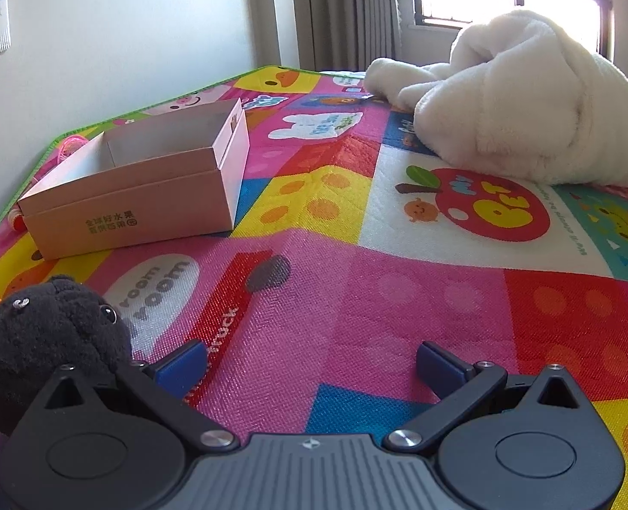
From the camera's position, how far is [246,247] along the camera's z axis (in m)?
0.209

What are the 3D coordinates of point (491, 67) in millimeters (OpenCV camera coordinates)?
(175, -188, 241)

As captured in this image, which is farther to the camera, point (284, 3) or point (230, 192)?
point (284, 3)

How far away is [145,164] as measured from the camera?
190mm

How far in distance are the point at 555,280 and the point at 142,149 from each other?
447 millimetres

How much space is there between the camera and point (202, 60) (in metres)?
0.851

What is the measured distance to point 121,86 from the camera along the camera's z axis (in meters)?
0.602

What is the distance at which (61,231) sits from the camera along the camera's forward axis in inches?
8.09

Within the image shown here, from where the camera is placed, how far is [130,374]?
2.93 inches

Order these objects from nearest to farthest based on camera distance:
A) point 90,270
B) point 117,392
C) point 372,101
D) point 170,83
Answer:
point 117,392 < point 90,270 < point 372,101 < point 170,83

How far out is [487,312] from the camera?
6.01 inches

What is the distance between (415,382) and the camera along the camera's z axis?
0.127 m

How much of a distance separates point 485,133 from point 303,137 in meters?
0.223

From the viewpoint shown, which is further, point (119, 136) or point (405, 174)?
point (119, 136)

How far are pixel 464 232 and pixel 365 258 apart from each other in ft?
0.262

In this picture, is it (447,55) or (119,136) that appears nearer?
(119,136)

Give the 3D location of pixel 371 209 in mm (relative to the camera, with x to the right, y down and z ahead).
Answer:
(42, -34, 232)

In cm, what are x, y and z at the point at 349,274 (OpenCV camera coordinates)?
(2.0, 1.1, 18.0)

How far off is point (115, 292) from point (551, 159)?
1.295ft

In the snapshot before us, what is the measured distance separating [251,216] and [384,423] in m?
0.177

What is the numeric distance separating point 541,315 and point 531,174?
194mm

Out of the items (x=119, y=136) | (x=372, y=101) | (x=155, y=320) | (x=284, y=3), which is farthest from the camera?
(x=284, y=3)

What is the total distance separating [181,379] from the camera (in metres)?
0.097
